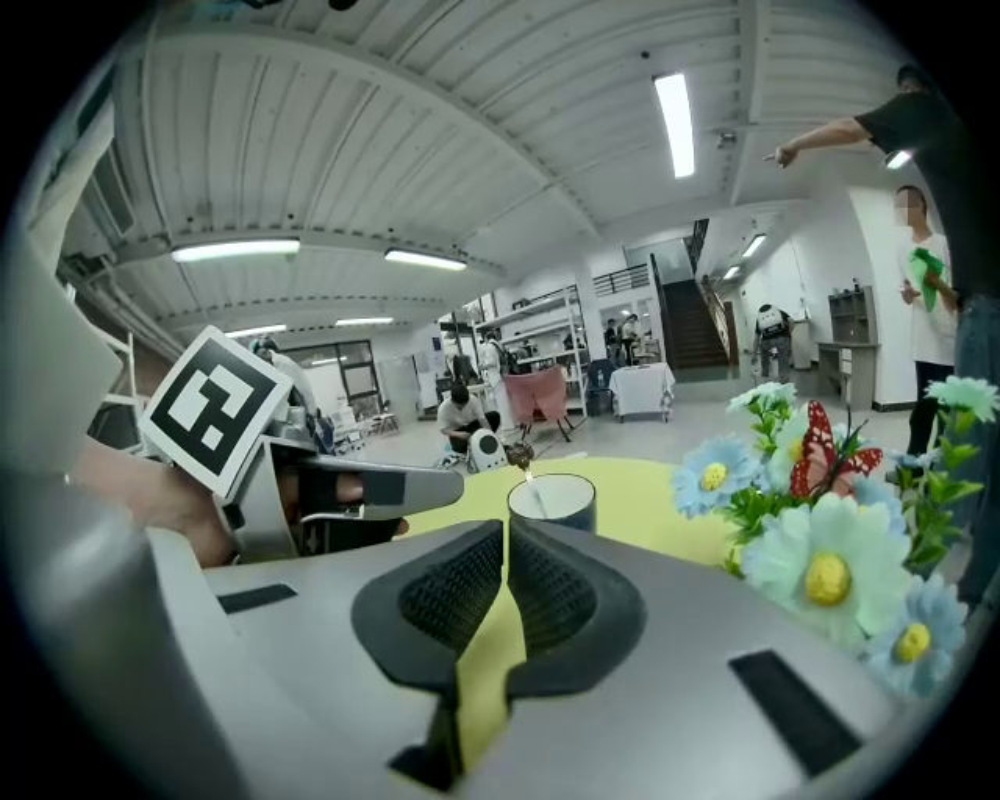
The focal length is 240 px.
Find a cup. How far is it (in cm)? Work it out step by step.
Pixel: (552, 502)
Opposite edges: (508, 502), (596, 502)
Apparent size = 596 - 508 = 88 px
True size ≈ 7.8 cm
Distance = focal length · true size / apparent size = 240 · 7.8 / 88 = 21.3 cm
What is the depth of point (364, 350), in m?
5.861
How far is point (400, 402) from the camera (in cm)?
603.2
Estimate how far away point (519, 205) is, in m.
2.471
